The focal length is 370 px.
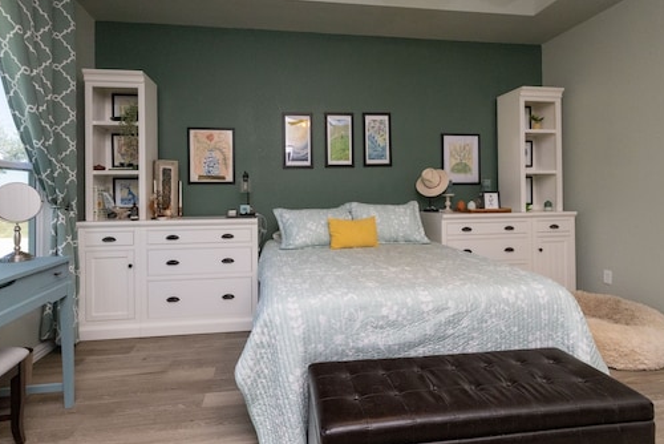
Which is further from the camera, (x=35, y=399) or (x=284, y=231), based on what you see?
(x=284, y=231)

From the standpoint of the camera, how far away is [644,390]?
2129 millimetres

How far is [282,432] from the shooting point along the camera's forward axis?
1.53 m

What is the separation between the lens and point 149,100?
2.99m

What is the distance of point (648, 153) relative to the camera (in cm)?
294

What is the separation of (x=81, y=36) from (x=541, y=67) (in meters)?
4.43

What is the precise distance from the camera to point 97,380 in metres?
2.19

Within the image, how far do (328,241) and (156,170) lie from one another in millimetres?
1583

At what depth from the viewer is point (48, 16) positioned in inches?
88.1

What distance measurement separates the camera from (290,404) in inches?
59.4

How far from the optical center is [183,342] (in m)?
2.77

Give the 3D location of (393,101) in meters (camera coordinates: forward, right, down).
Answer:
(3.64, 0.61, -1.21)

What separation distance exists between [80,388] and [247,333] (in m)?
1.16

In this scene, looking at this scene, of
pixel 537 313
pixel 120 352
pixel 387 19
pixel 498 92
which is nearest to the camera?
pixel 537 313

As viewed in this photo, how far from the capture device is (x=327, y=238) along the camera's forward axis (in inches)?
116

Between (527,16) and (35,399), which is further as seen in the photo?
(527,16)

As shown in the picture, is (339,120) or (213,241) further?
(339,120)

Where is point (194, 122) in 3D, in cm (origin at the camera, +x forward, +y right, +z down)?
(331, -127, -92)

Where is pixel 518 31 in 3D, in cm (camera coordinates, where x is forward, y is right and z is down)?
(353, 181, -186)

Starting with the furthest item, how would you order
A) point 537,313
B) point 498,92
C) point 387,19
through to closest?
point 498,92 > point 387,19 > point 537,313

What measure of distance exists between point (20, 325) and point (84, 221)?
0.82 meters

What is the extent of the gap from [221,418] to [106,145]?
2511mm

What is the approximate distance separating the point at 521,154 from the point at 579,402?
269 cm
